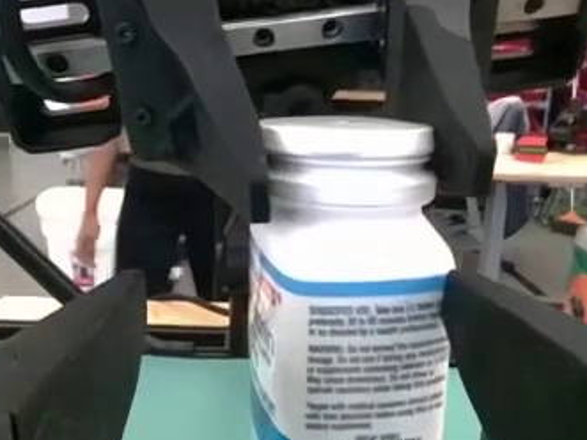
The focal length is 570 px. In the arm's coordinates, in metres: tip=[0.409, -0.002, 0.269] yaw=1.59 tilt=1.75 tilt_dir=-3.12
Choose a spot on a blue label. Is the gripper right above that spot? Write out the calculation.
Blue label: pixel (352, 322)
Going straight down, the gripper lands at: (293, 316)
Offset right in the picture ~ 0.011 m
Offset up in the picture ~ -0.001 m
Picture right, in the arm's axes = (cos(yaw), sin(yaw)) = (cos(1.59), sin(1.59)) = (-0.019, 1.000)
Picture up, in the arm's axes = (-sin(yaw), cos(yaw)) = (-1.000, -0.019)
Move = offset right * picture right + offset up * picture up = 0.011 * (-0.019, 1.000) + (-0.001) * (-1.000, -0.019) = (0.001, 0.011) m
Target = tip + move = (0.409, -0.002) + (0.001, 0.011) = (0.410, 0.009) m
Length of the move = sqrt(0.001**2 + 0.011**2) = 0.011 m
Lined up (within 0.02 m)? 0.011 < 0.02, so yes
